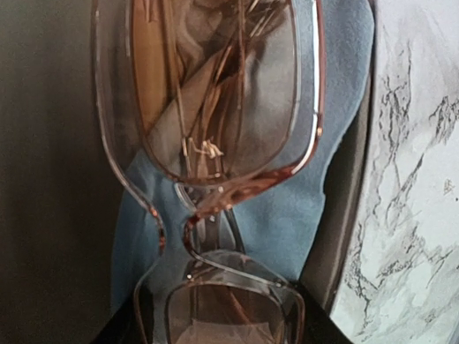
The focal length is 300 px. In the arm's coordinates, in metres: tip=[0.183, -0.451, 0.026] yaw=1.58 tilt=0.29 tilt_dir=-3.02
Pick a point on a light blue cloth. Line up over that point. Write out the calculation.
Light blue cloth: at (277, 222)
Where the gripper would land: (221, 274)
Offset right in the picture ≈ 0.018 m
Offset up in the picture ≈ 0.028 m
Picture right, in the arm's axes = (cos(yaw), sin(yaw)) = (cos(1.58), sin(1.58)) = (-0.009, 1.000)
Picture up, in the arm's axes = (-sin(yaw), cos(yaw)) = (-1.000, -0.009)
Move = offset right * picture right + offset up * picture up = 0.018 * (-0.009, 1.000) + 0.028 * (-1.000, -0.009) = (-0.028, 0.018) m
New position = tip + move = (0.183, -0.451) + (-0.028, 0.018) = (0.155, -0.433) m
Length of the move = sqrt((-0.028)^2 + 0.018^2) = 0.033 m
Lined up before moving (within 0.02 m)? 0.033 >= 0.02, so no
